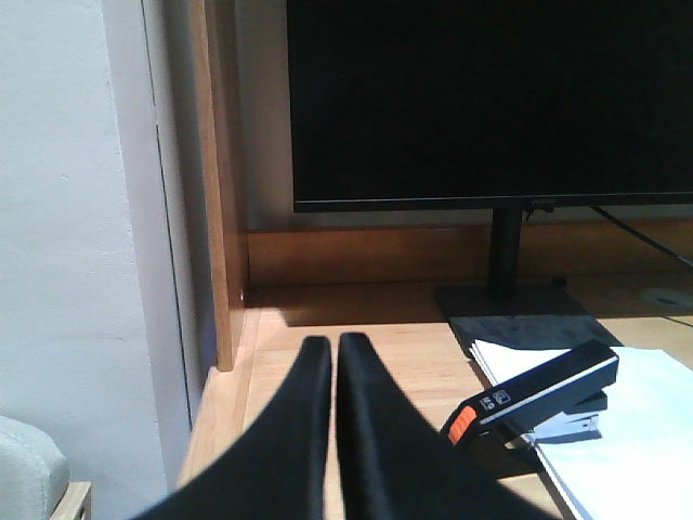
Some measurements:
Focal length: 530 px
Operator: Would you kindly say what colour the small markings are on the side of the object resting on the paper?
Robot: White or light grey
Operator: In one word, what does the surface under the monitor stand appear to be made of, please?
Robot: Wood
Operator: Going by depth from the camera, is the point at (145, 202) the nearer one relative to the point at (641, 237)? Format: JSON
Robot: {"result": true}
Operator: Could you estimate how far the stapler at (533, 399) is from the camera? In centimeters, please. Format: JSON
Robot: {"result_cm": 40}
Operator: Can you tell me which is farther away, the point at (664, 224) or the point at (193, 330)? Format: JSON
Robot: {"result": "point at (664, 224)"}
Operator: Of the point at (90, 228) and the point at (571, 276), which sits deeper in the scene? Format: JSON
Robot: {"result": "point at (571, 276)"}
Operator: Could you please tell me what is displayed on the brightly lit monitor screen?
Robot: Nothing; the screen is dark.
